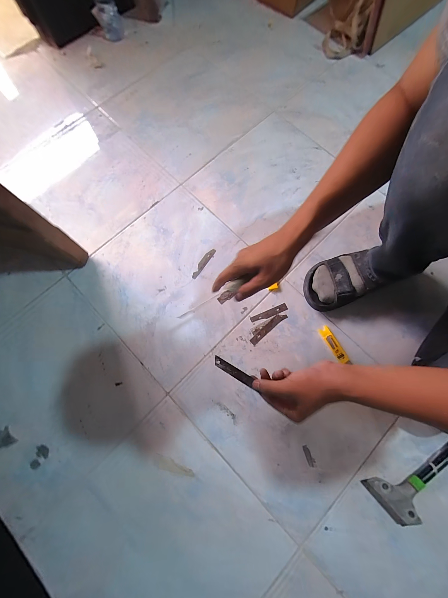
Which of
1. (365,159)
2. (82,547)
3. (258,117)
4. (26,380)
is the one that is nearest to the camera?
(365,159)

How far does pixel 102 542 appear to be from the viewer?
0.437 m

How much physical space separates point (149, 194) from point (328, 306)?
555mm

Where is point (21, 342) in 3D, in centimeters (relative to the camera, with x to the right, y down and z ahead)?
(-47.7, 10.3, 52.9)

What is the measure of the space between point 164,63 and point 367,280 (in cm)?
88.6

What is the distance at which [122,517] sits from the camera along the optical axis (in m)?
0.449

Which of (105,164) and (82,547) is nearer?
(82,547)

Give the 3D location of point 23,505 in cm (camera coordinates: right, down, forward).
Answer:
(-40.0, 41.1, 44.8)

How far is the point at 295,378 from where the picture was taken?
1.131 feet

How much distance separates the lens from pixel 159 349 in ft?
1.732

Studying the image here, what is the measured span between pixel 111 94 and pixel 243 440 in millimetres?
1071

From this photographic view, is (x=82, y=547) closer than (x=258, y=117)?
Yes

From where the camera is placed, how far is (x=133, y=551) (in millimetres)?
436

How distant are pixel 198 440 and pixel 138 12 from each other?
131.8cm

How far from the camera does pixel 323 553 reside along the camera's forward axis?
43.8cm

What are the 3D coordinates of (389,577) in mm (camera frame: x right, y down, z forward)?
(317, 533, 429)

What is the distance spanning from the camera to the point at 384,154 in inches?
12.59

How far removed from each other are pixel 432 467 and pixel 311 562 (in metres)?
0.307

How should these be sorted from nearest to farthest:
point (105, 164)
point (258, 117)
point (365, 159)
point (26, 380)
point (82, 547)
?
point (365, 159) < point (82, 547) < point (26, 380) < point (105, 164) < point (258, 117)

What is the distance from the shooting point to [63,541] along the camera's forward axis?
0.433m

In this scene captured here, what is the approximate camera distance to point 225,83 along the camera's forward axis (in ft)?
2.336

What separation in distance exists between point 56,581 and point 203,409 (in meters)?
0.393

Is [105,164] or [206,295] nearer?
[206,295]
